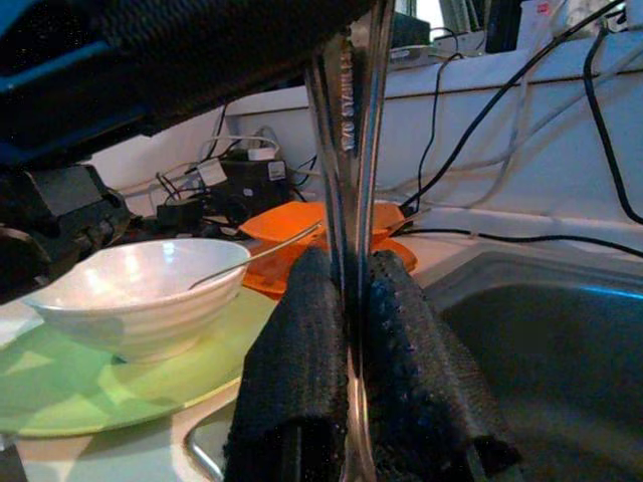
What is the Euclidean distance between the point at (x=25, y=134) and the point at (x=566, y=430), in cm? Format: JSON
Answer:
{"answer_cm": 49.5}
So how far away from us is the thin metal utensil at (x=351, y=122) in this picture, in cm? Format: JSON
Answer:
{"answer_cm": 8.0}
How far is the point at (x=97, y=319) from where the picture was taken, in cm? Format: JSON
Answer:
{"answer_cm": 23.6}
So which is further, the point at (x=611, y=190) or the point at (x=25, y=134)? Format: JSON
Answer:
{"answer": "point at (x=611, y=190)"}
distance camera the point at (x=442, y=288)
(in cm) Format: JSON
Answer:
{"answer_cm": 40.5}
